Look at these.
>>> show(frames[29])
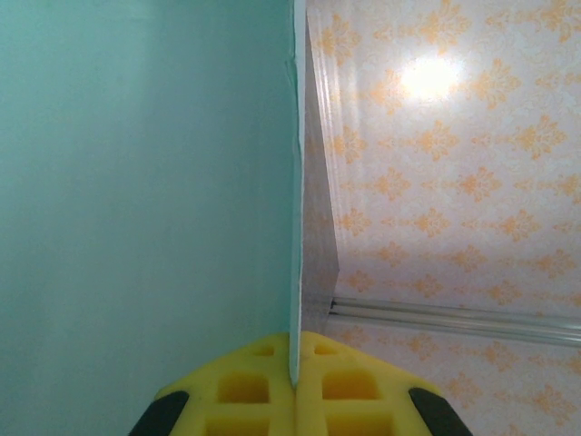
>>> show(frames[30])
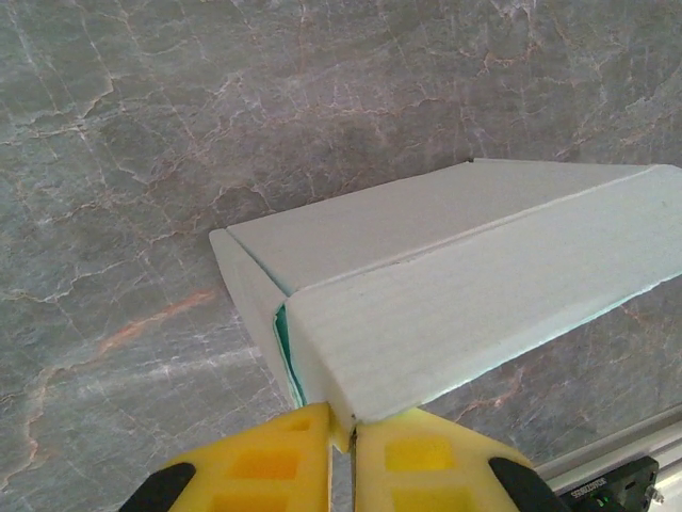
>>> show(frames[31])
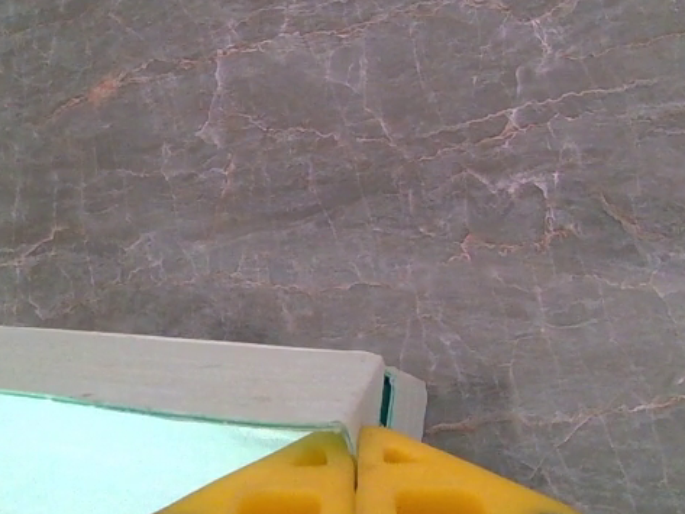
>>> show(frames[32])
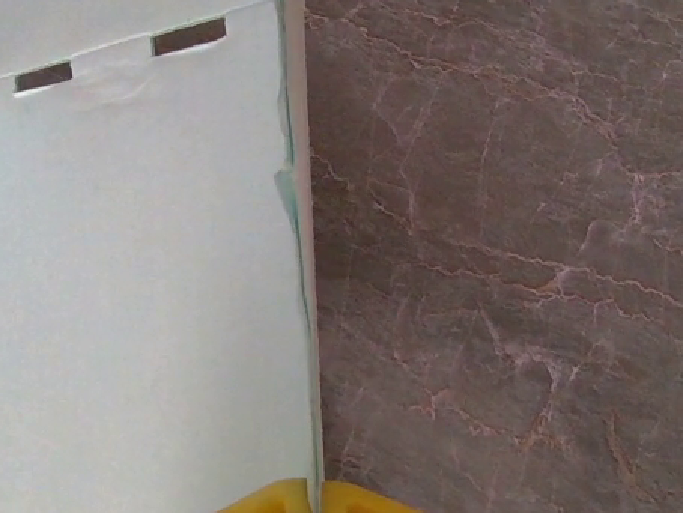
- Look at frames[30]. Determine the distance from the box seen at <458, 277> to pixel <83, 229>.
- 15.0 cm
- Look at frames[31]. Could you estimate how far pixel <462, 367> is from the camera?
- It's roughly 21.1 cm from the lens.
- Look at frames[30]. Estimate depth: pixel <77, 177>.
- Around 16.4 cm.
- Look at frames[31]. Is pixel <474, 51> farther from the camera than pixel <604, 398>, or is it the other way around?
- That would be pixel <474, 51>.
